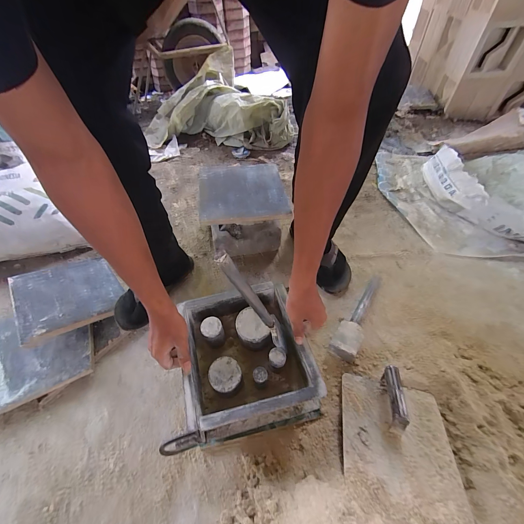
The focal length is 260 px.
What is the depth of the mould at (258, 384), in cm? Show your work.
Opposite edges: (158, 450), (320, 409)
Physical size ≈ 34.7 cm
Size in the image = √((320 - 158)² + (450 - 409)²) = 167 px
Distance from the camera = focal length · physical size / size in the image = 260 · 34.7 / 167 = 54.0 cm
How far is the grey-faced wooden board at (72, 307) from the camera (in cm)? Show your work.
Opposite edges: (13, 316), (121, 284)
Physical size ≈ 31.1 cm
Size in the image = √((121 - 13)² + (316 - 284)²) = 113 px
Distance from the camera = focal length · physical size / size in the image = 260 · 31.1 / 113 = 71.6 cm
